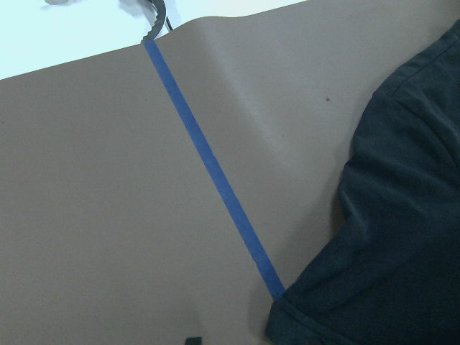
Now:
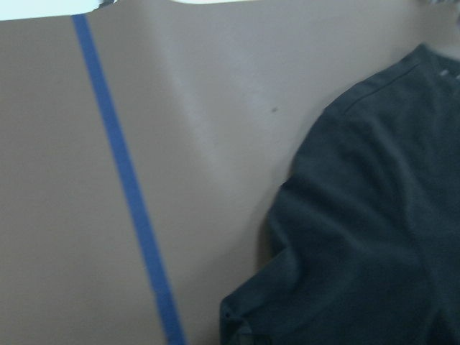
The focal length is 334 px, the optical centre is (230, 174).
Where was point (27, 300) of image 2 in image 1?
[202, 253]
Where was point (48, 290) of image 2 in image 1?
[216, 243]
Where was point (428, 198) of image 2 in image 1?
out of view
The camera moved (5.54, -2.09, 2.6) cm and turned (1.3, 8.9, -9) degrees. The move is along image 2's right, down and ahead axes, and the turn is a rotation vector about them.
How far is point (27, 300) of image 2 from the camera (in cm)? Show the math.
Same point in image 1: (202, 253)
Lens distortion: small
Corrected for the turn = (202, 253) rotated by (-1.3, -8.9, 9) degrees = (135, 254)
Shift in x = 135 - 27 = 108 px
Pixels from centre = 135 - 230 = -95 px
Depth = (focal length * move right - pixels from centre * move ahead) / shift = (334 * 5.54 - (-95) * 2.6) / 108 = (1850.36 - (-247)) / 108 = 2097.36 / 108 = 19.4 cm
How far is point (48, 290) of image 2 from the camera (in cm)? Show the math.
Same point in image 1: (216, 243)
Lens distortion: small
Corrected for the turn = (216, 243) rotated by (-1.3, -8.9, 9) degrees = (152, 245)
Shift in x = 152 - 48 = 104 px
Pixels from centre = 152 - 230 = -78 px
Depth = (focal length * move right - pixels from centre * move ahead) / shift = (334 * 5.54 - (-78) * 2.6) / 104 = (1850.36 - (-202.8)) / 104 = 2053.16 / 104 = 19.7 cm
